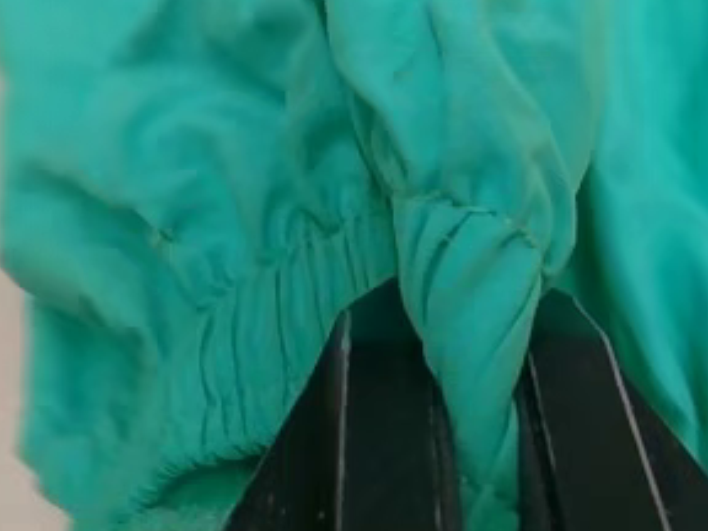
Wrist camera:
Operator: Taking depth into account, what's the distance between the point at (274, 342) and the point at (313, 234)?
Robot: 15 mm
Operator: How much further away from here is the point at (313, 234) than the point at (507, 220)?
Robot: 42 mm
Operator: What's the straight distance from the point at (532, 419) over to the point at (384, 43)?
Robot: 39 mm
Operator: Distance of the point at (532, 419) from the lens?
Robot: 67 mm
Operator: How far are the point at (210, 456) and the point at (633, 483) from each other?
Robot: 56 mm
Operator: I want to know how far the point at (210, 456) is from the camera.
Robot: 107 mm
